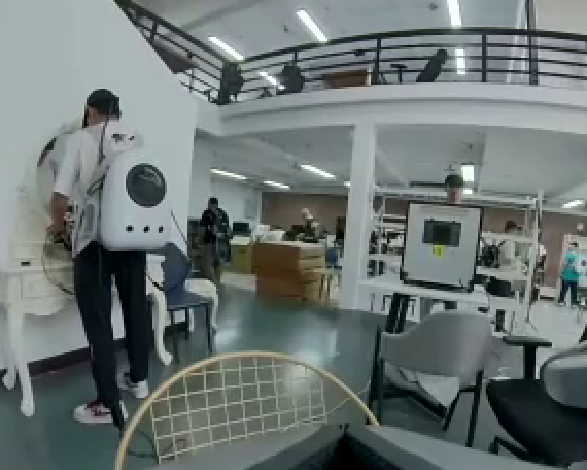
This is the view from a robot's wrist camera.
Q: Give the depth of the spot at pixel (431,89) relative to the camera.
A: 302 centimetres
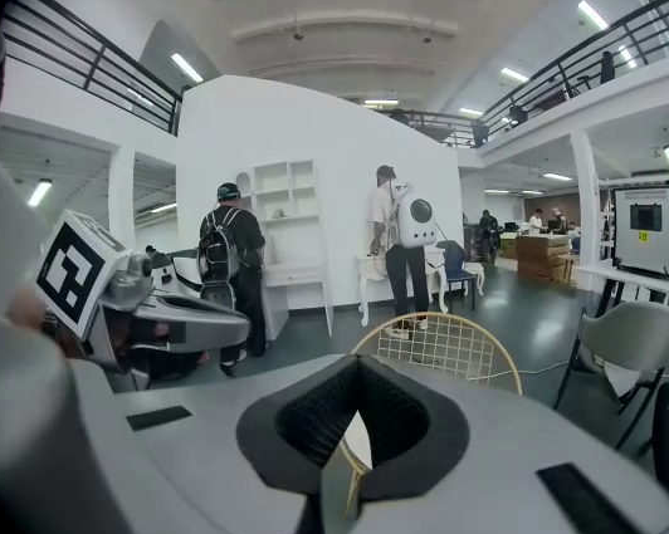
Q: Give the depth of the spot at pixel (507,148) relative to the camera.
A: 228 centimetres
